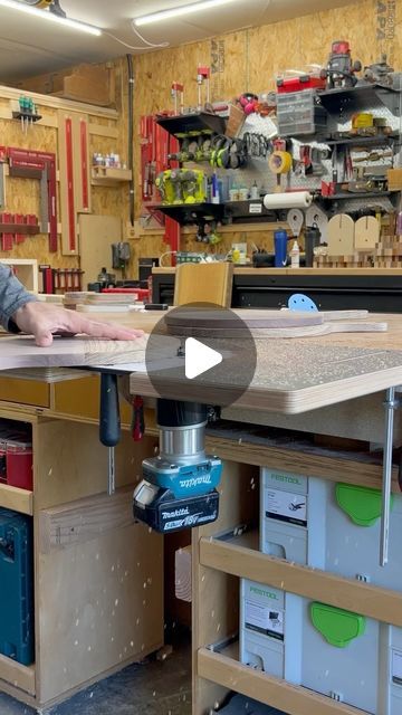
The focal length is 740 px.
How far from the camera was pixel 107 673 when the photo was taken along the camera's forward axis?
218 centimetres

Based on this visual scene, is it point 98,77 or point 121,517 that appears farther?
point 98,77

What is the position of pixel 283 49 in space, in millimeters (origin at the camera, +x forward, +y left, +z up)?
(5371, -596, 2235)

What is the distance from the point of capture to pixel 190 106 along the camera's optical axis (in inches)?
229

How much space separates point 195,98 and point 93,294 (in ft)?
14.0

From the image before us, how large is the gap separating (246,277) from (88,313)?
1.56m

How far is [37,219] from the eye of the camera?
596 centimetres

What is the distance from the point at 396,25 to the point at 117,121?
8.55 ft

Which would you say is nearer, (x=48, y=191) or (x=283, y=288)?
(x=283, y=288)

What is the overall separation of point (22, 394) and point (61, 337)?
817 millimetres

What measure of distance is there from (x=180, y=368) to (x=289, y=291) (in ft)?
7.88

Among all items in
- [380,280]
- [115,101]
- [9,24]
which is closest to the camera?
[380,280]

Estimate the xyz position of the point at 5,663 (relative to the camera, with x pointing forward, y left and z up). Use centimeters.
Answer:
(207, 55, -86)

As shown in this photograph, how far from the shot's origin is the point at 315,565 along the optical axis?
142cm

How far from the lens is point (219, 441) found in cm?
152

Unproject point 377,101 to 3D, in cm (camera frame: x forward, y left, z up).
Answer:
(450, -108, 156)

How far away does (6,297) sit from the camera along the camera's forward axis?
4.06ft

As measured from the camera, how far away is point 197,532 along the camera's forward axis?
1.54 metres

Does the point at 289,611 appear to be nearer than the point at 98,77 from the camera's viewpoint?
Yes

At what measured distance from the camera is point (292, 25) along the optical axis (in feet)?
17.5

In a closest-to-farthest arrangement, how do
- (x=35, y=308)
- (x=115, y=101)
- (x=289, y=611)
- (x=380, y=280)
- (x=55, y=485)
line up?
(x=35, y=308) → (x=289, y=611) → (x=55, y=485) → (x=380, y=280) → (x=115, y=101)

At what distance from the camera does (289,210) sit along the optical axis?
195 inches

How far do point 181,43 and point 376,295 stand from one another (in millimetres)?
3879
